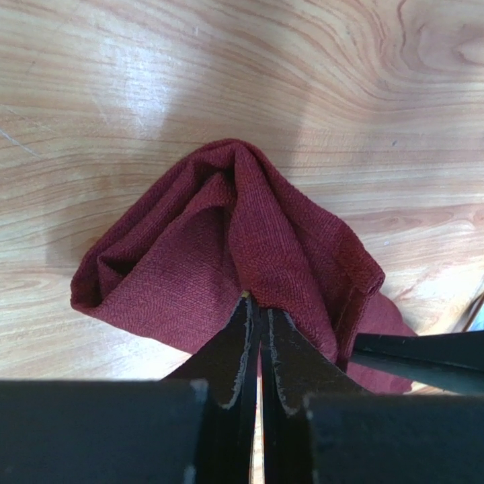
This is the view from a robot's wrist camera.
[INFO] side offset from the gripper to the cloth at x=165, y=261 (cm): left: 3.4
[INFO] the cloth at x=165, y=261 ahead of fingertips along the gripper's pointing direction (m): 0.013
